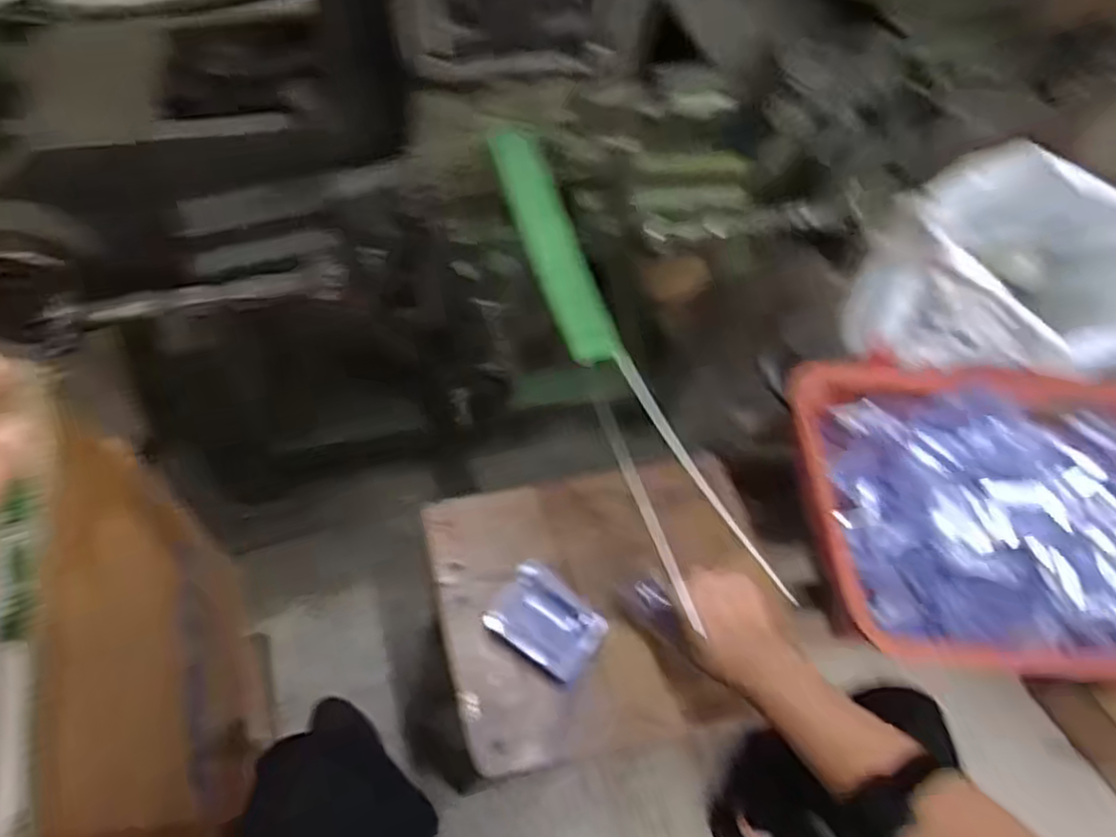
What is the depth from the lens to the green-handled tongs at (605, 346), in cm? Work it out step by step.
Edges: (519, 130), (788, 602)
Physical span across the view ≈ 42.3 cm
Span in pixels = sqrt((788 - 519)^2 + (602 - 130)^2) = 543 px
Focal length ≈ 700 px
Distance from the camera = focal length * physical span / span in pixels = 700 * 42.3 / 543 = 54.5 cm
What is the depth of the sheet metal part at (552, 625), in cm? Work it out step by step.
Edges: (500, 590), (593, 658)
Physical span across the view ≈ 10.2 cm
Span in pixels = sqrt((593 - 500)^2 + (658 - 590)^2) = 115 px
Distance from the camera = focal length * physical span / span in pixels = 700 * 10.2 / 115 = 62.1 cm
